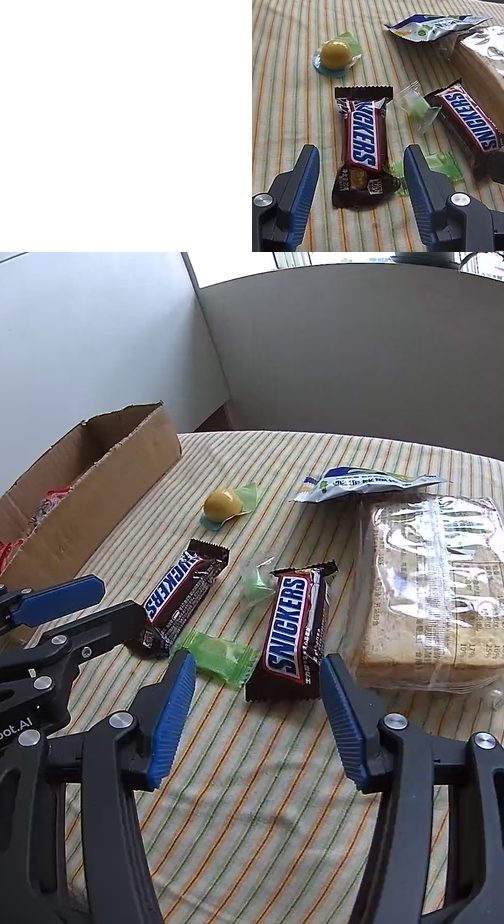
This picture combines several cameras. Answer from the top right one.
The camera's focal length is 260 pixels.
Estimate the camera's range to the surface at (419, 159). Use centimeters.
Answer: approx. 10.8 cm
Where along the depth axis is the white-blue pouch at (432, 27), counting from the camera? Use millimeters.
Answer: approx. 209 mm
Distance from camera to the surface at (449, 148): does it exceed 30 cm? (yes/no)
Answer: no
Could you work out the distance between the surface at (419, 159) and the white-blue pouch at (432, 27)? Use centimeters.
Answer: approx. 14.5 cm
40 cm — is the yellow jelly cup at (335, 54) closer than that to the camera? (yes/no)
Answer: yes
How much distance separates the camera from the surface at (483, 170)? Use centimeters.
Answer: approx. 16.6 cm
